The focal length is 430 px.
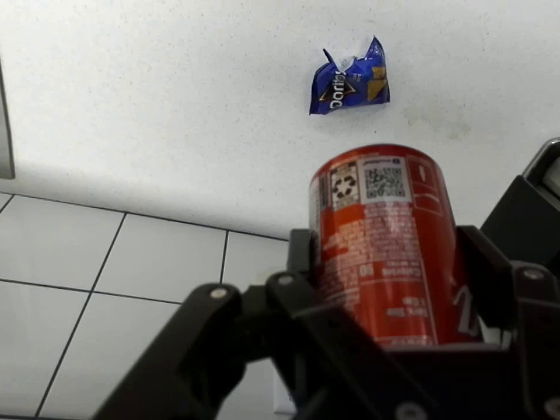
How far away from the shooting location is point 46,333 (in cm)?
63.5

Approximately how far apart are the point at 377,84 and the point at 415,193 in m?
0.536

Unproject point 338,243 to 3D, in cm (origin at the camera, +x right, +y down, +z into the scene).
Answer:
(2.0, 1.1, 14.5)

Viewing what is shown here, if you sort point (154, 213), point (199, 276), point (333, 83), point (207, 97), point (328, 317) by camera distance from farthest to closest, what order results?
point (154, 213), point (199, 276), point (207, 97), point (333, 83), point (328, 317)

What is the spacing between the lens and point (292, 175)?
32.01 inches

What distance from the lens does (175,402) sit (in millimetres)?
81

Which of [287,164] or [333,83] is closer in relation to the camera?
[333,83]

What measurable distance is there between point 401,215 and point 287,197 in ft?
2.309

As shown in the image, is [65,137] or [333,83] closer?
[333,83]

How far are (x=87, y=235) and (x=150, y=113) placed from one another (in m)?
0.255

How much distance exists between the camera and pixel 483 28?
0.644 meters

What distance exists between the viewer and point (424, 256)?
0.134 m

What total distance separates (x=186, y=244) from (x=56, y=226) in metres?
0.230

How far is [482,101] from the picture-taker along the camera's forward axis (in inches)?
28.36

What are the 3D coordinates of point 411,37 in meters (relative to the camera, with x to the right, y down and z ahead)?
(0.206, -0.271, 0.653)

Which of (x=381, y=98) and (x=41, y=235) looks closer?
(x=381, y=98)

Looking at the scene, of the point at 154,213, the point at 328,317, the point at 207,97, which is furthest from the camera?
the point at 154,213

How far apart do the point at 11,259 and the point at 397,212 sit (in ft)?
2.460

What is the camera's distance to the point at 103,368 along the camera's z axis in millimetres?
614

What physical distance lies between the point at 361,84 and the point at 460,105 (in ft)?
0.705

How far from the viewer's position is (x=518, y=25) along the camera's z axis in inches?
25.25

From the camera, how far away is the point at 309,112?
0.691m

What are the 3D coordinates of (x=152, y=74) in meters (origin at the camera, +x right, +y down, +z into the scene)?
(-0.202, -0.217, 0.691)
